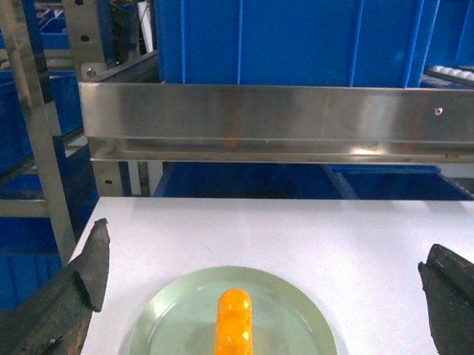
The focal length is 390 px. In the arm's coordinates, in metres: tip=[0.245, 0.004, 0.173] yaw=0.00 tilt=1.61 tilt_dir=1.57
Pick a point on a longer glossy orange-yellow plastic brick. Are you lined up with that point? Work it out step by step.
Longer glossy orange-yellow plastic brick: at (233, 331)
Where the gripper would land if lowered straight down: below the picture
Offset right in the picture ≈ -0.004 m
Offset up in the picture ≈ 0.138 m
Picture right, in the arm's axes = (cos(yaw), sin(yaw)) = (cos(0.00), sin(0.00)) = (1.000, 0.000)
Picture up, in the arm's axes = (-sin(yaw), cos(yaw)) = (0.000, 1.000)
Move = offset right * picture right + offset up * picture up = -0.004 * (1.000, 0.000) + 0.138 * (0.000, 1.000) = (-0.004, 0.138) m
New position = tip + move = (0.245, 0.004) + (-0.004, 0.138) = (0.241, 0.142) m
Distance to move = sqrt((-0.004)^2 + 0.138^2) = 0.138 m
Lined up (within 0.02 m)? 0.138 >= 0.02, so no
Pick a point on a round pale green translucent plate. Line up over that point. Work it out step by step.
Round pale green translucent plate: at (173, 334)
Where the gripper would land if lowered straight down: below the picture
Offset right in the picture ≈ -0.059 m
Offset up in the picture ≈ 0.177 m
Picture right, in the arm's axes = (cos(yaw), sin(yaw)) = (cos(0.00), sin(0.00)) = (1.000, 0.000)
Picture up, in the arm's axes = (-sin(yaw), cos(yaw)) = (0.000, 1.000)
Move = offset right * picture right + offset up * picture up = -0.059 * (1.000, 0.000) + 0.177 * (0.000, 1.000) = (-0.059, 0.177) m
New position = tip + move = (0.245, 0.004) + (-0.059, 0.177) = (0.186, 0.181) m
Distance to move = sqrt((-0.059)^2 + 0.177^2) = 0.187 m
Lined up to begin with (within 0.02 m)? 0.187 >= 0.02, so no
